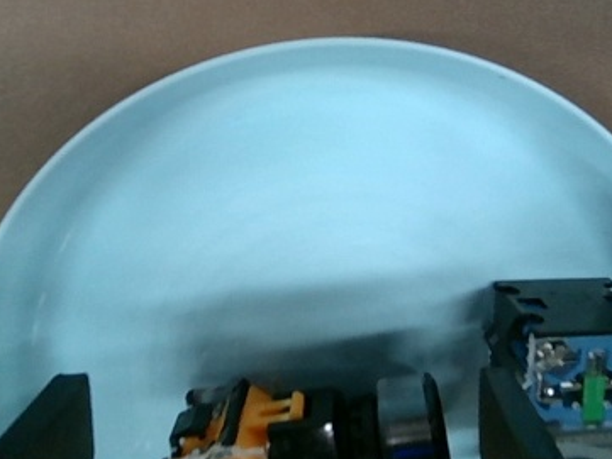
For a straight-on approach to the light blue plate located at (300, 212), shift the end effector 0.003 metres to the right and 0.042 metres up.
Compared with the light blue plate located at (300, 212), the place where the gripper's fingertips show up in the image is lower.
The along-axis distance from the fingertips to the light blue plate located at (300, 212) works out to 0.007 metres.
